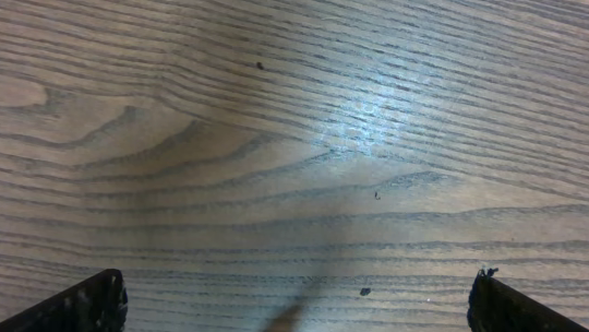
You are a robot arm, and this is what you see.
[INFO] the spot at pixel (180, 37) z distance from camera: 160mm
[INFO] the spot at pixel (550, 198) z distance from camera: 174mm
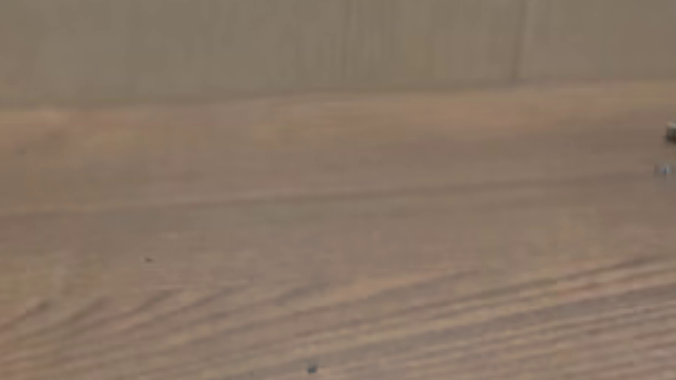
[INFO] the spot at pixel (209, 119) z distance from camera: 581mm
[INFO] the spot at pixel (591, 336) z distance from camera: 383mm
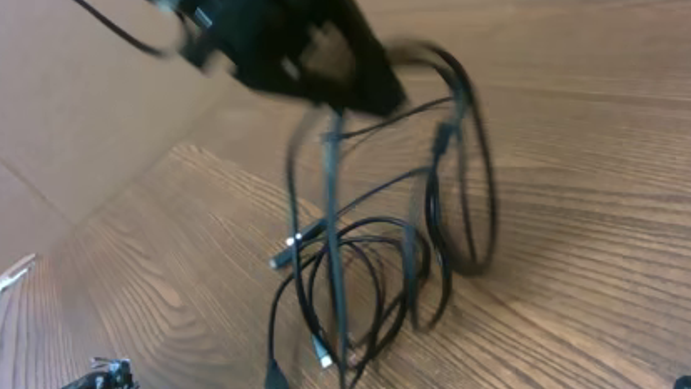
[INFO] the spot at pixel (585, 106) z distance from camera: 454mm
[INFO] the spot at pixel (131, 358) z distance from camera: 553mm
